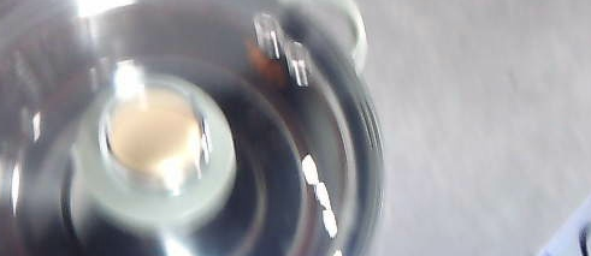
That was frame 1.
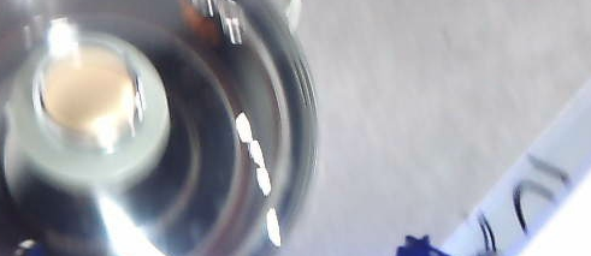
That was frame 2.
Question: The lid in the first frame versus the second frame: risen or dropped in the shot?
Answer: Dropped.

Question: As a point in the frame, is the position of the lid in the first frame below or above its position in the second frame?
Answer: Below.

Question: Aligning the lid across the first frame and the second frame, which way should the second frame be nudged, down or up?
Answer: Down.

